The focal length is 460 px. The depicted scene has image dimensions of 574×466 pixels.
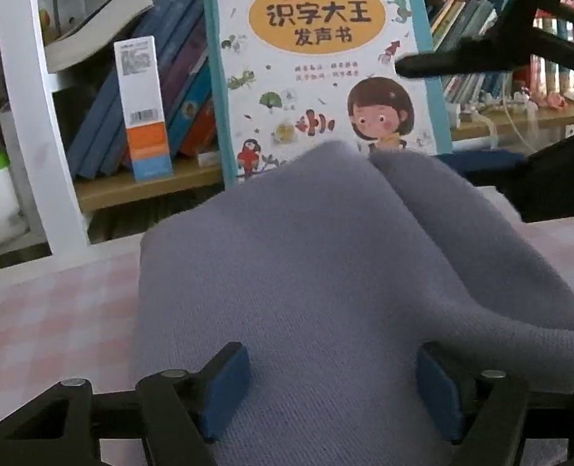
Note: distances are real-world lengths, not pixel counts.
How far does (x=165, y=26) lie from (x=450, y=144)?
1.118ft

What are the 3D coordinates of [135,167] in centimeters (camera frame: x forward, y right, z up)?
(45.0, -15.5, 6.6)

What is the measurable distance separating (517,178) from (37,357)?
0.308m

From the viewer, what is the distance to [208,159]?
0.465 m

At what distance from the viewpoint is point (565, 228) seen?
12.98 inches

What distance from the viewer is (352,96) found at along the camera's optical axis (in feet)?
1.489

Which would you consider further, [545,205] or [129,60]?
[129,60]

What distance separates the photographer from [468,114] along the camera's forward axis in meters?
0.532

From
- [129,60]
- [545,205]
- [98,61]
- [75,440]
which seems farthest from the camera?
[98,61]

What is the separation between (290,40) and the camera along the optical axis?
17.44 inches

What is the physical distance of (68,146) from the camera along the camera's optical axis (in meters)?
0.475

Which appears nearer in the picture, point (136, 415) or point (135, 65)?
point (136, 415)

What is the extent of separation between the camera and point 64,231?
0.422m

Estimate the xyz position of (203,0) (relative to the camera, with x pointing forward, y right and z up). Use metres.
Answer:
(0.432, -0.091, 0.240)

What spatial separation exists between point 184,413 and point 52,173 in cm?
38.9

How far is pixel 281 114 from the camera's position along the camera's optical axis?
44.5 centimetres

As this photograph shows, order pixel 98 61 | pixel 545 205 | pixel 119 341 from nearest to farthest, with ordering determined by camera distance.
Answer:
pixel 545 205, pixel 119 341, pixel 98 61

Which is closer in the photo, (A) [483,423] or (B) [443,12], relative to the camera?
(A) [483,423]

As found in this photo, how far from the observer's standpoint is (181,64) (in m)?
0.479

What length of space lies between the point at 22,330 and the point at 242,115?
28.0 cm

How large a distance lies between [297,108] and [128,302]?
249mm

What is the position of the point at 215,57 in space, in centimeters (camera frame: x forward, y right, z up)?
(43.8, -7.4, 17.6)

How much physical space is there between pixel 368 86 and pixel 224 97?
14.8cm
